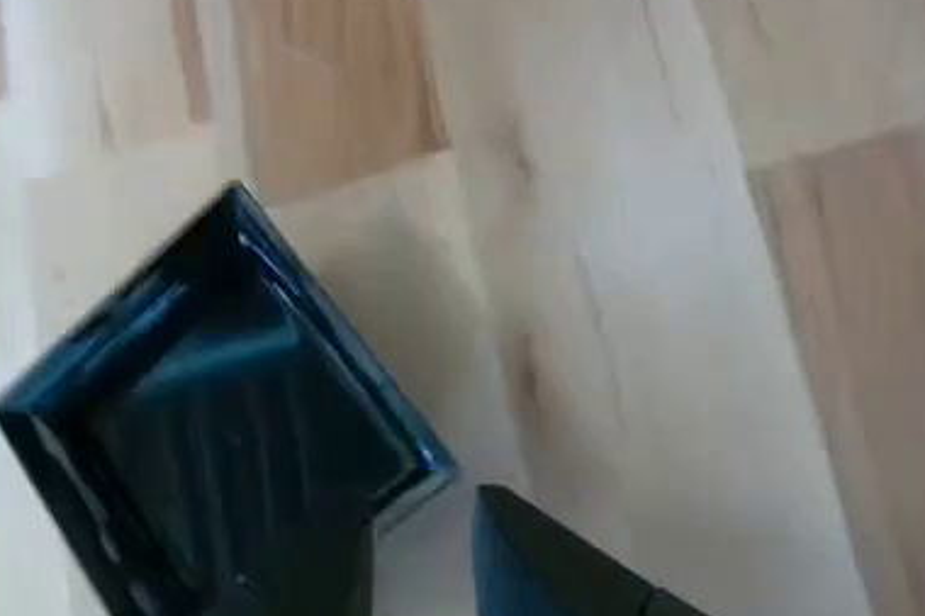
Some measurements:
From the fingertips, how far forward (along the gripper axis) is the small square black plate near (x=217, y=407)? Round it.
0.03 m

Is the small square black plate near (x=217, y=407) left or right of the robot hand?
Left

